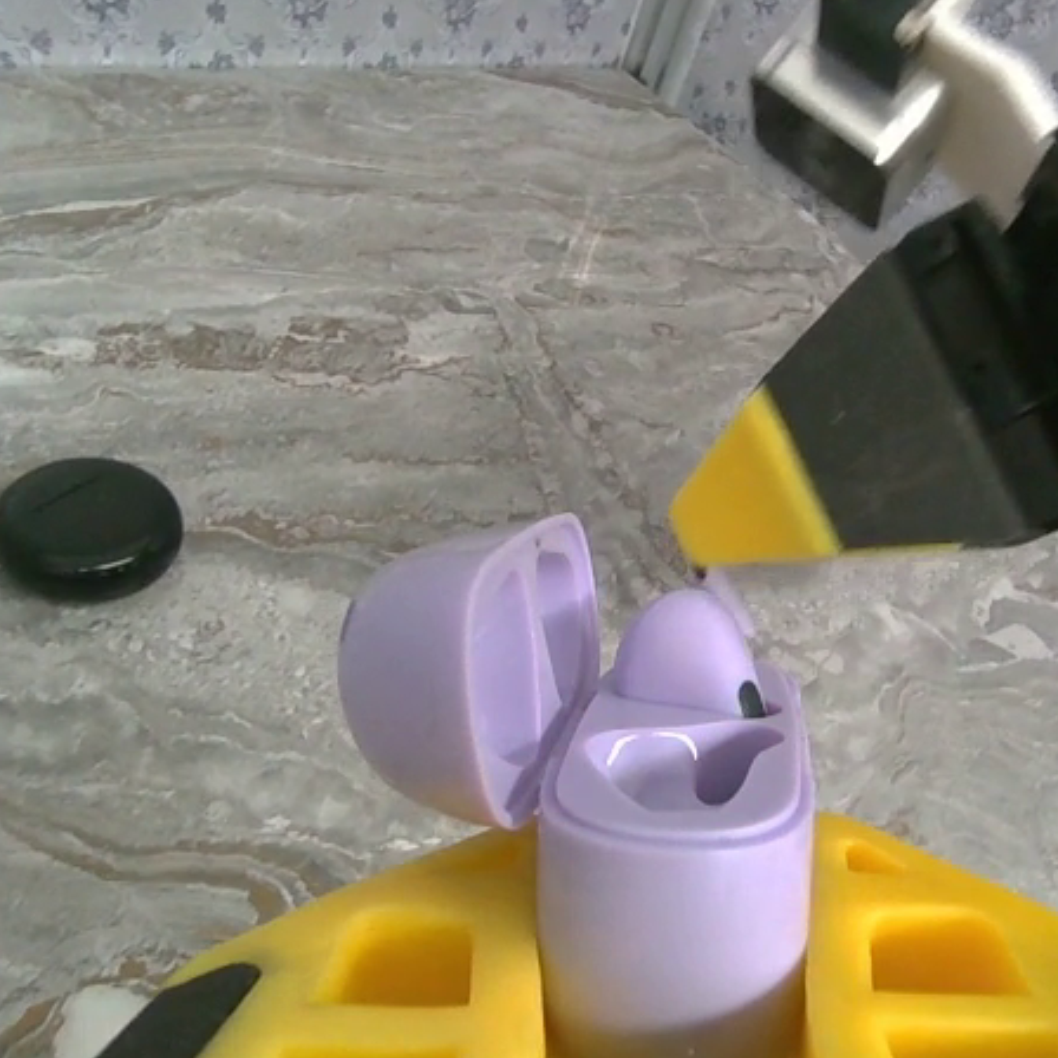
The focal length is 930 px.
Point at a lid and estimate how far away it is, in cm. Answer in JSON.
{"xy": [473, 641], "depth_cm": 6.8}
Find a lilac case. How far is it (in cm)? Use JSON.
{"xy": [652, 908], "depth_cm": 6.1}
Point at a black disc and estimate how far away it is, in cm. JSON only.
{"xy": [86, 530], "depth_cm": 26.5}
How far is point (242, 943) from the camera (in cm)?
6.7
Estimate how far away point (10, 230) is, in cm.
36.2
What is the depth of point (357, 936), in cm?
7.1
